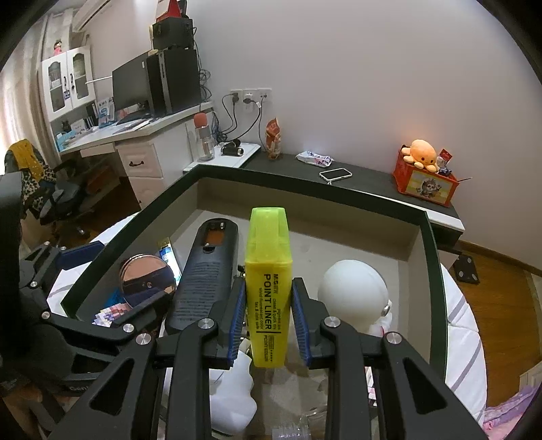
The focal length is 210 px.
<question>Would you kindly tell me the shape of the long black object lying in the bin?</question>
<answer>It is elongated with rounded ends.</answer>
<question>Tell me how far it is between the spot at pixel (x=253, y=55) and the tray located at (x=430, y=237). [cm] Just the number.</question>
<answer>117.5</answer>
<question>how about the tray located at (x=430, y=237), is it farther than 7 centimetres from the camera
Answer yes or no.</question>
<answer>Yes.</answer>
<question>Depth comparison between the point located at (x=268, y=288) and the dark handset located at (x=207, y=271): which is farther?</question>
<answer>dark handset</answer>
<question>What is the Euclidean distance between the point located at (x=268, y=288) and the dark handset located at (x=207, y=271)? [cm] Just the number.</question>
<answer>7.8</answer>
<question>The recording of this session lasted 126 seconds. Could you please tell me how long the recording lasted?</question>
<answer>The recording lasted 126 seconds.</answer>
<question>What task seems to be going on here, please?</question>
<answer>Picking an item from a bin</answer>
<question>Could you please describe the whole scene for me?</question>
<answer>A black gripper reaches over a large open bin holding a mix of objects, including a long black item and some white ones. Behind the bin is a room with a pale wall, a white desk and cabinet, and a wooden floor. A plush toy sits in a small red box on a dark surface by the wall.</answer>
